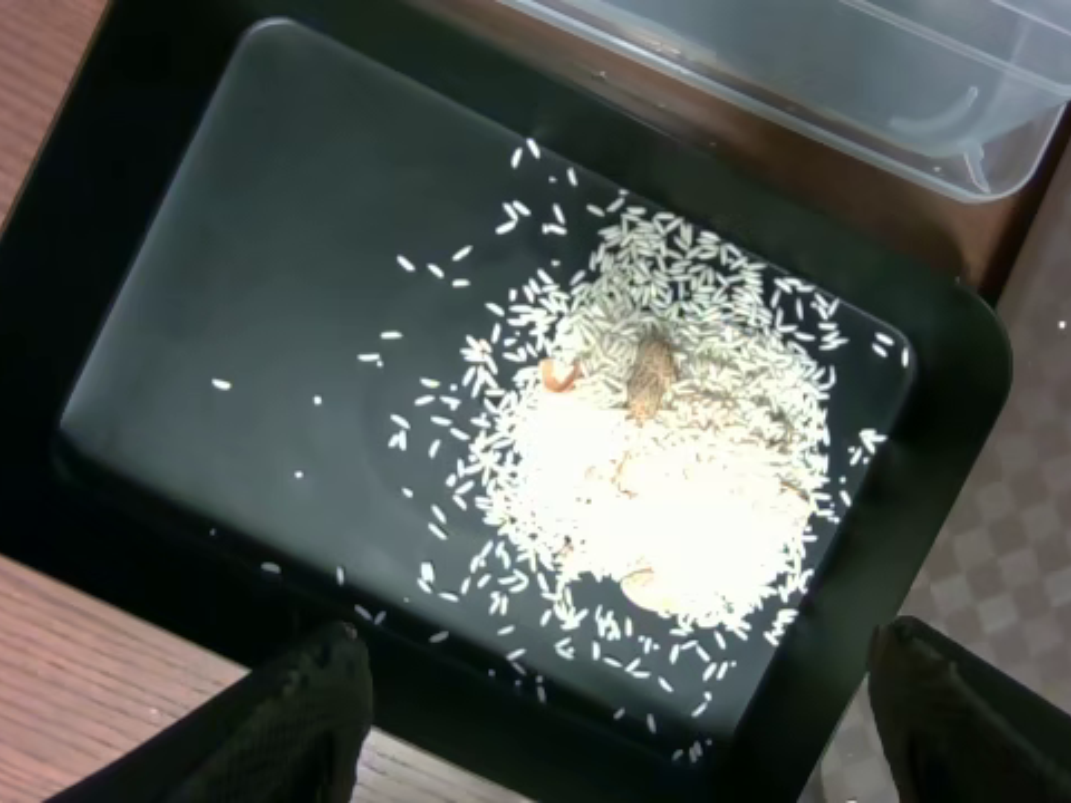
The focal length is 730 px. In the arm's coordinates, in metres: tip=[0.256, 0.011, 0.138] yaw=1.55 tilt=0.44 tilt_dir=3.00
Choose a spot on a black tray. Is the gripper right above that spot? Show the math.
Black tray: at (76, 502)
Spot straight below the gripper: (585, 496)
Gap right in the picture ≈ -0.166 m
Gap up in the picture ≈ -0.003 m
Picture right, in the arm's axes = (cos(yaw), sin(yaw)) = (cos(1.55), sin(1.55)) = (0.021, 1.000)
Picture up, in the arm's axes = (-sin(yaw), cos(yaw)) = (-1.000, 0.021)
Move = gap right * picture right + gap up * picture up = -0.166 * (0.021, 1.000) + (-0.003) * (-1.000, 0.021) = (0.000, -0.166) m
New position = tip + move = (0.256, 0.011) + (0.000, -0.166) = (0.256, -0.155) m
Length of the move = sqrt(0.000^2 + (-0.166)^2) = 0.166 m
Lined up (within 0.02 m)? 0.166 >= 0.02, so no
